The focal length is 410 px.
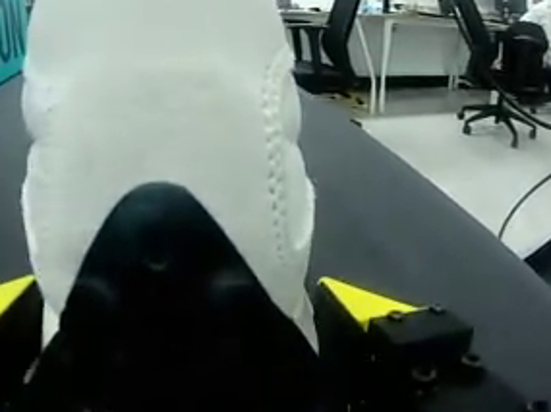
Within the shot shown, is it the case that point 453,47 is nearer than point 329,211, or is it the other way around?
point 329,211

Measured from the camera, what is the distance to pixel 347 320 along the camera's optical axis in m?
0.094

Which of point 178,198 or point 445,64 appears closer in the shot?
point 178,198

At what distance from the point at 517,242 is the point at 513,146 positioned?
1236 mm

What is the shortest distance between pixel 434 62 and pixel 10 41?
12.073 ft

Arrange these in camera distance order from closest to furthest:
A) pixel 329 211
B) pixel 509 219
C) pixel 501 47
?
pixel 329 211 → pixel 509 219 → pixel 501 47

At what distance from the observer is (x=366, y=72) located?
10.307ft

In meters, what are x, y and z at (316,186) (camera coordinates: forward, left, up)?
(0.235, -0.024, 0.011)

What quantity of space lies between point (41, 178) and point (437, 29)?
388.7 cm

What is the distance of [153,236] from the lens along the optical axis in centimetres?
6.2

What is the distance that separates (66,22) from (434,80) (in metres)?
4.015

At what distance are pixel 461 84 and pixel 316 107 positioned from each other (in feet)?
12.967

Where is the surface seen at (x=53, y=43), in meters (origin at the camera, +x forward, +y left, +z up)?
(0.055, 0.035, 0.026)

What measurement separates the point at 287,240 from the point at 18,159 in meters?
0.250

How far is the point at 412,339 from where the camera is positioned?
0.074m

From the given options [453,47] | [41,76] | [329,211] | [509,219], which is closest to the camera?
[41,76]

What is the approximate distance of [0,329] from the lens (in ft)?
0.227

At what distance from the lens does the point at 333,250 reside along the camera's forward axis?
7.08 inches

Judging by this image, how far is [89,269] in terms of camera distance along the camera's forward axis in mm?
62

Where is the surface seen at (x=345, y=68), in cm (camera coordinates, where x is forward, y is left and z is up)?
(229.8, -43.6, 78.4)

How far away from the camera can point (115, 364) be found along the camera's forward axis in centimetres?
6.7

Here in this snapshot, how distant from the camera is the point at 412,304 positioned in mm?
149

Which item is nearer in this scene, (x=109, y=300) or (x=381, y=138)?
(x=109, y=300)
